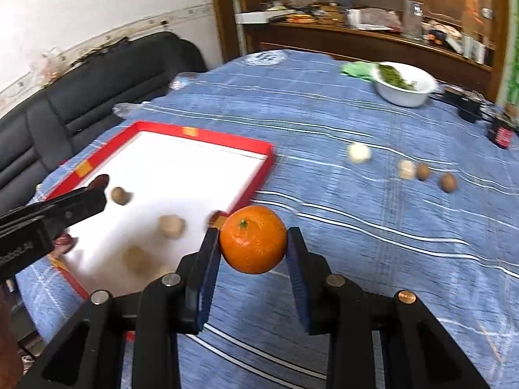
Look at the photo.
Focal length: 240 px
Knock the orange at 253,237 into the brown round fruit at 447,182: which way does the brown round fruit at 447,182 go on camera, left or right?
Right.

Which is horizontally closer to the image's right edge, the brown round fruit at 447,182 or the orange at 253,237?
The brown round fruit.

